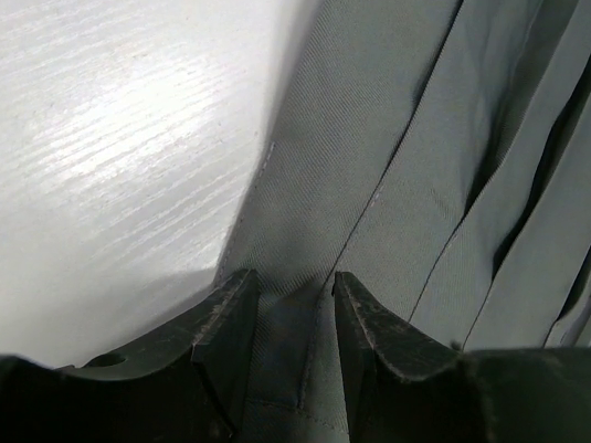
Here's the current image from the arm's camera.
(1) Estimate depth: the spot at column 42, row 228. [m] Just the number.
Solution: 0.120
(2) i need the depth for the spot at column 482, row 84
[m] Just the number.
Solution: 0.197
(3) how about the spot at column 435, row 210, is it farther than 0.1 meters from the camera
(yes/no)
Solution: Yes.
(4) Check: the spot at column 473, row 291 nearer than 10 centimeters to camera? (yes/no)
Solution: No.
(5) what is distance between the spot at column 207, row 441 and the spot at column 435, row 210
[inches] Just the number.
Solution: 5.1
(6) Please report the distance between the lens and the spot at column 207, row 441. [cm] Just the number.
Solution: 8.9
